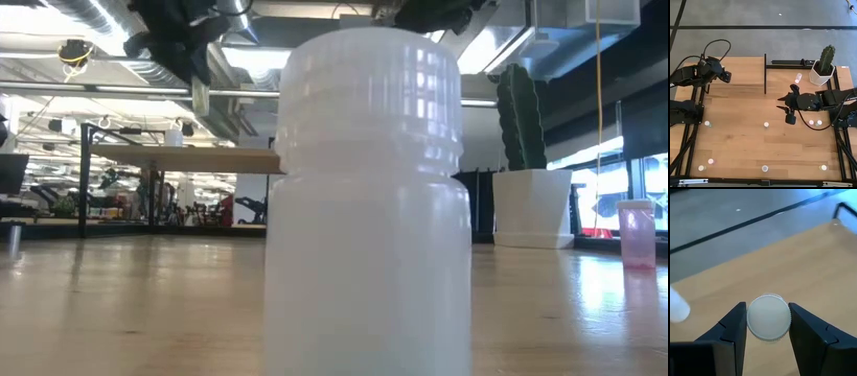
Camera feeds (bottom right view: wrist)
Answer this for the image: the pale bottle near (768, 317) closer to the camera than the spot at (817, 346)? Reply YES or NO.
NO
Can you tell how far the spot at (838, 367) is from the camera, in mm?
55 millimeters
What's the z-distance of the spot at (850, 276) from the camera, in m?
0.269 meters
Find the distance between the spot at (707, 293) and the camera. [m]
0.259 meters
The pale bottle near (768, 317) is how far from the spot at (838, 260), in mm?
232 millimeters
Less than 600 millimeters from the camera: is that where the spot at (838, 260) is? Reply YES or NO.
YES
